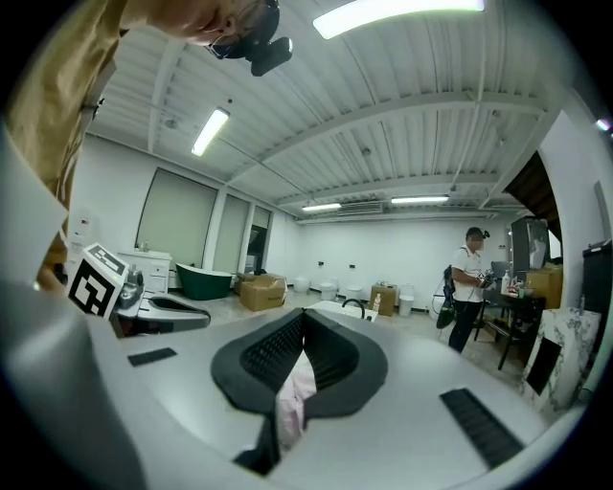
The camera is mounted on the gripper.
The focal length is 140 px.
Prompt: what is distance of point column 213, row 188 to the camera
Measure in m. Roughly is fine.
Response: 3.2 m

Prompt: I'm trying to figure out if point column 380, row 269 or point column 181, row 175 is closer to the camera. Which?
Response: point column 181, row 175

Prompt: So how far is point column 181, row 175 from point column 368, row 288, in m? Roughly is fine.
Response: 5.7 m

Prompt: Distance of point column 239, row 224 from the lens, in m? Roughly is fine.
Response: 3.9 m

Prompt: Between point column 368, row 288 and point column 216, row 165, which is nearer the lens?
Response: point column 216, row 165

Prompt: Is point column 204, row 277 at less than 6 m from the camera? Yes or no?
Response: yes

